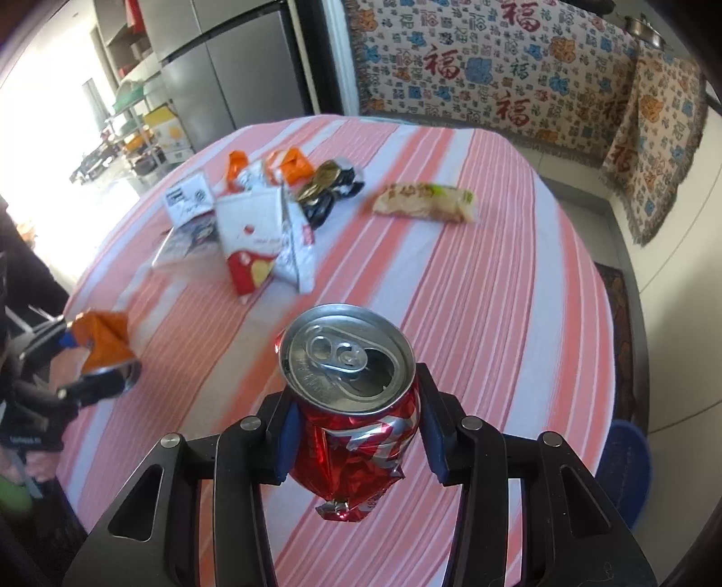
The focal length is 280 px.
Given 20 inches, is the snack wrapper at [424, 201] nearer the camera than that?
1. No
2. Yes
2. Yes
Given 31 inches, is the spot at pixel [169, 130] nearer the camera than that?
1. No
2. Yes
1. No
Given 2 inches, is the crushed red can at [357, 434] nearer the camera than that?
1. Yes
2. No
2. No
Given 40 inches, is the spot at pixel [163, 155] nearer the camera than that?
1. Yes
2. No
2. No
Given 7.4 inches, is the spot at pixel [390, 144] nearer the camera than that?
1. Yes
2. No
2. No
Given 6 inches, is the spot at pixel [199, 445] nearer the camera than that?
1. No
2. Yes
2. Yes
